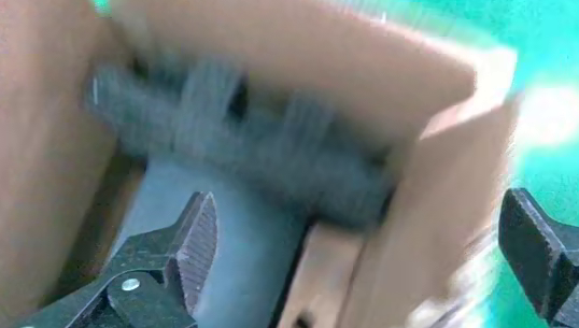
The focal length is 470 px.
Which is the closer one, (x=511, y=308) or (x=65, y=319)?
(x=65, y=319)

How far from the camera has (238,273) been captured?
0.393m

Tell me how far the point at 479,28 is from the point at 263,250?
0.937ft

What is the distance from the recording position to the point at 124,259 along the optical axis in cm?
11.4

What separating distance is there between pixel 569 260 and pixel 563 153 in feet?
1.238

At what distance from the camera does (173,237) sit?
12.3cm

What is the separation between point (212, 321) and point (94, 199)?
0.136m

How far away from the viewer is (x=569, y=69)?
0.432 metres

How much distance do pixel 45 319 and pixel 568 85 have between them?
0.474 meters

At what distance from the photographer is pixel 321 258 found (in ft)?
1.248

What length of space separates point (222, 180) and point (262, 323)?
0.405ft

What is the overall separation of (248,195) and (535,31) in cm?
31.2

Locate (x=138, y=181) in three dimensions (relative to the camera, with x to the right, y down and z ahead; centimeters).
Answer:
(-12.4, 1.5, 40.0)

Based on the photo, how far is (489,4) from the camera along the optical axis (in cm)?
43.4

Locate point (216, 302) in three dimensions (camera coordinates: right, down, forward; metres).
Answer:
(-0.059, 0.115, 0.390)

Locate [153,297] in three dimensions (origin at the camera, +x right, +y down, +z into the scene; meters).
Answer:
(-0.028, 0.028, 0.099)

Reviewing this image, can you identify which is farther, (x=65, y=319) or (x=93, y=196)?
(x=93, y=196)

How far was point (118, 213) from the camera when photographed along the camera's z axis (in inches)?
15.67

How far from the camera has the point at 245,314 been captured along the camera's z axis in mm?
390

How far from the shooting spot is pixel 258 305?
1.282 feet
